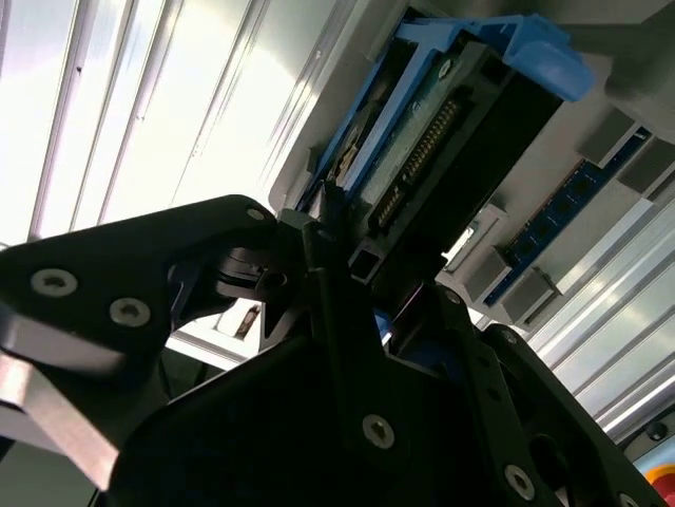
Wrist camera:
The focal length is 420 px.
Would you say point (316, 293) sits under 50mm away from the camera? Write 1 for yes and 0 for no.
0
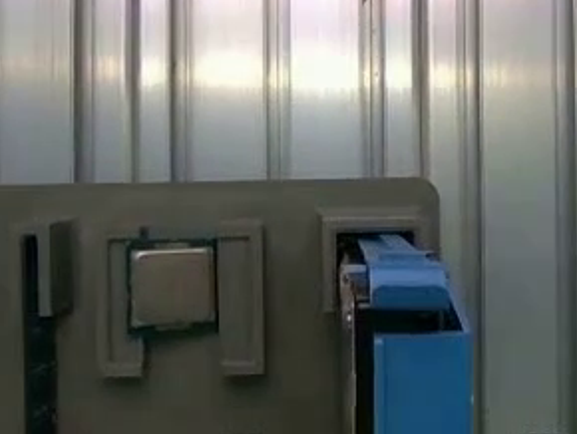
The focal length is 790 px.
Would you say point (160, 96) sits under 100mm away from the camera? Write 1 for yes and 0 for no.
0
